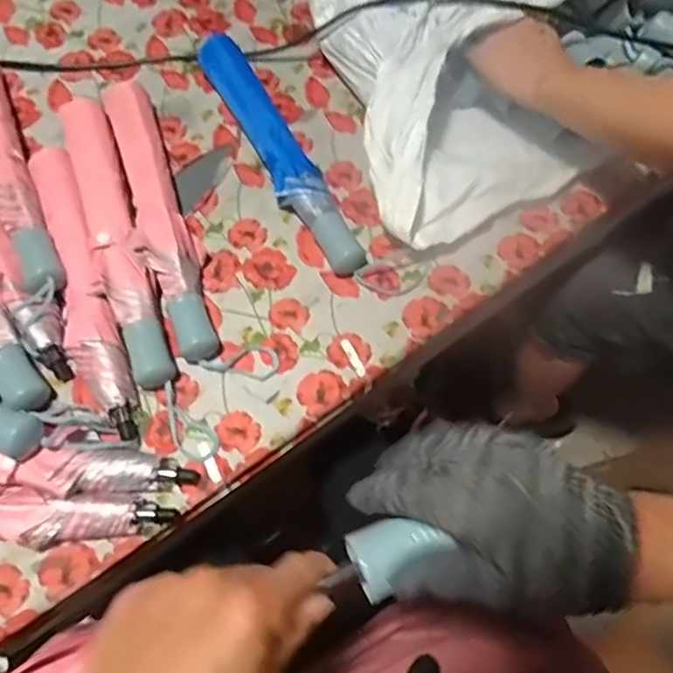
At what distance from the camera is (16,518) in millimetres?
489

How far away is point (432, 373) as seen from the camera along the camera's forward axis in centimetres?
130.3

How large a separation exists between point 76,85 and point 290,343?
1.479ft

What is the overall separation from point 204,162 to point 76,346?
0.861ft

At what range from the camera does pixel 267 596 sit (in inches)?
10.83

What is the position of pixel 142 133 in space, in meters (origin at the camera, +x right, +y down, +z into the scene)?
(-0.213, -0.224, 0.645)

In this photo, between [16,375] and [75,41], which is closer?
[16,375]

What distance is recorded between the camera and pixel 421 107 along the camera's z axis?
0.60 meters

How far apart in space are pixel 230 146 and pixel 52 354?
0.31 meters

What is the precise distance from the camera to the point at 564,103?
0.56m

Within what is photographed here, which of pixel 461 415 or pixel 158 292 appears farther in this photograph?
pixel 461 415

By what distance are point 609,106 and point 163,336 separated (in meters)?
0.46

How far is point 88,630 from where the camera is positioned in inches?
11.57

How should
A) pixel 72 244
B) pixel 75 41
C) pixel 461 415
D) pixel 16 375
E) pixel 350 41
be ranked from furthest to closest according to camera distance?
pixel 461 415 → pixel 75 41 → pixel 350 41 → pixel 72 244 → pixel 16 375

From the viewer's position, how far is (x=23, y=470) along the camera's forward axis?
19.82 inches

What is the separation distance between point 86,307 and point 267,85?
1.190 ft

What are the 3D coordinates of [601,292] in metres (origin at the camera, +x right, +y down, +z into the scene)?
(0.332, -0.055, 0.733)

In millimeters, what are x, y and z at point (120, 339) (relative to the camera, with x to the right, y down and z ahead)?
(-208, 3, 562)

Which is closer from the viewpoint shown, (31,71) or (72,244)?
(72,244)

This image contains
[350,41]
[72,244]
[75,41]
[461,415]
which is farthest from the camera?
[461,415]

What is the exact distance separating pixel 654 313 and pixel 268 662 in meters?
0.63

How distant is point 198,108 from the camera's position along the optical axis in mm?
719

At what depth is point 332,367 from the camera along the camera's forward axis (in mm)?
580
